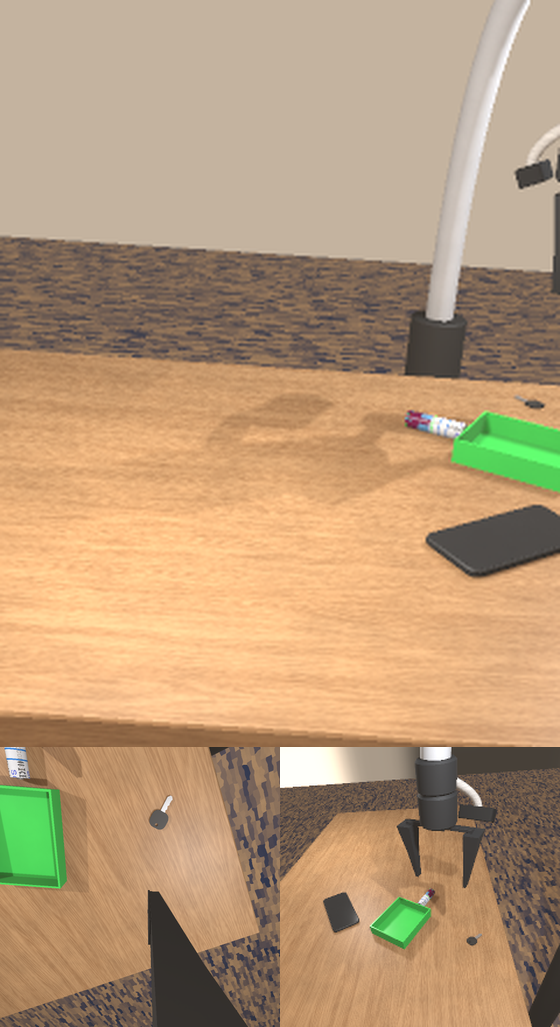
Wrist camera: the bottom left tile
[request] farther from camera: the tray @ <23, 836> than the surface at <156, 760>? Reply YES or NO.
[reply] YES
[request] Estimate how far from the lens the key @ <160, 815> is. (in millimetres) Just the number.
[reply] 264
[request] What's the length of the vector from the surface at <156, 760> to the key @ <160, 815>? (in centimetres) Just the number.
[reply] 6.2
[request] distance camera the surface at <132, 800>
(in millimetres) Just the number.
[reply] 260
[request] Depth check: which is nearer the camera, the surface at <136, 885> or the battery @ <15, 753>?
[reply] battery @ <15, 753>
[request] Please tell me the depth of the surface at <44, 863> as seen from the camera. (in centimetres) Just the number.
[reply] 29.4
